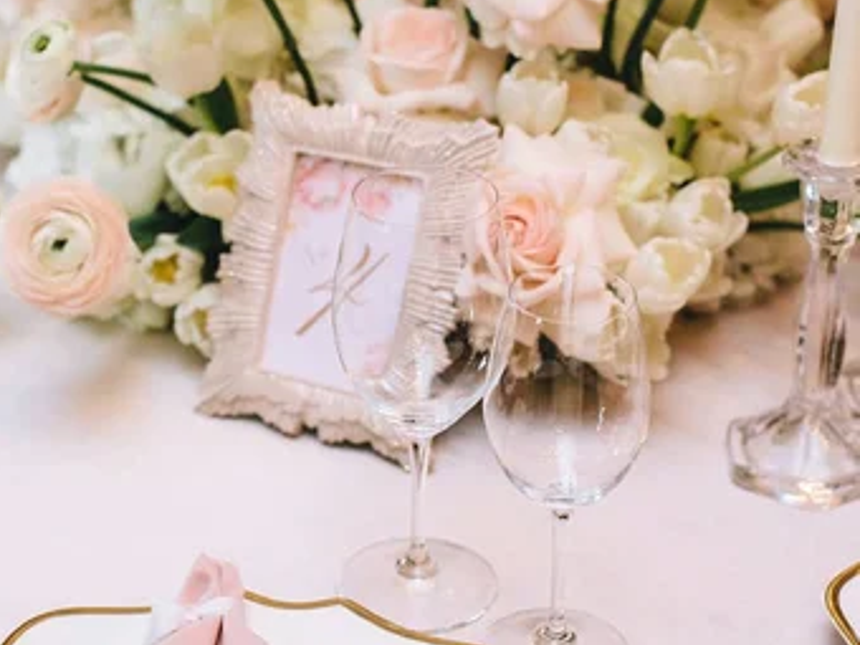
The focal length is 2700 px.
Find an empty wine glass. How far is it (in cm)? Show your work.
Position in the image: (421, 368)
Edges: (421, 180), (421, 626)
Apparent size = 626 − 180 = 446 px
Physical size ≈ 24.3 cm
Depth = focal length × physical size ÷ apparent size = 2700 × 24.3 ÷ 446 = 147.1 cm
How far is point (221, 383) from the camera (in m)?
1.65
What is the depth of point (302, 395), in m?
1.62
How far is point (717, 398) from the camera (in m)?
1.67
